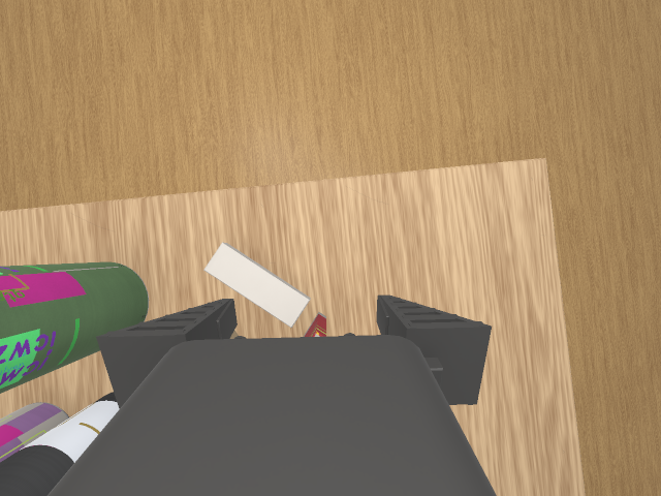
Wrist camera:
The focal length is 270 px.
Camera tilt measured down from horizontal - 89°
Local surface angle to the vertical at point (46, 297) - 0°
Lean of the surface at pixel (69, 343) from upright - 0°
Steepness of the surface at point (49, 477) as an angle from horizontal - 61°
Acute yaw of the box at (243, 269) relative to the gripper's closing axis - 35°
